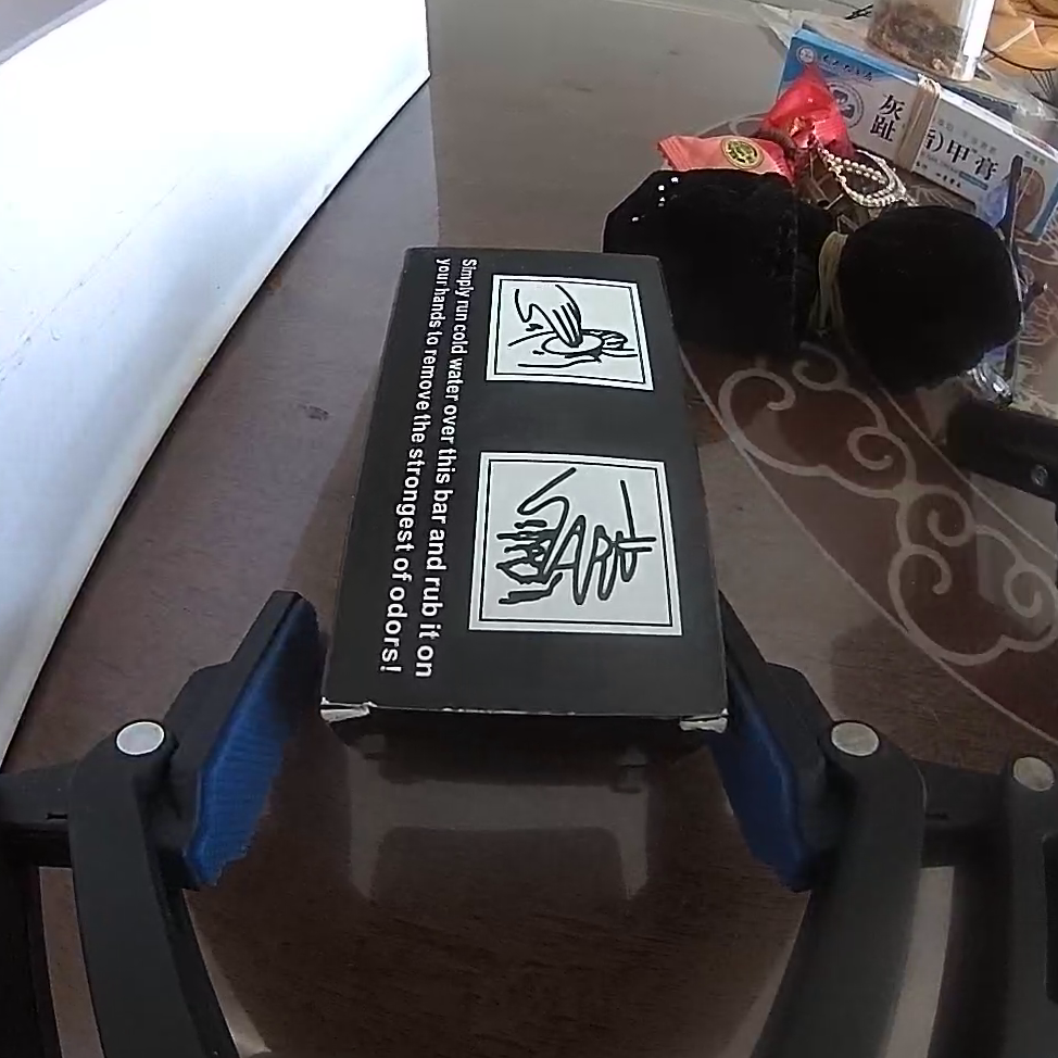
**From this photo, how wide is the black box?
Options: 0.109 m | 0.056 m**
0.056 m

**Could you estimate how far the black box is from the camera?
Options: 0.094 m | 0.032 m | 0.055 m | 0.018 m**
0.094 m

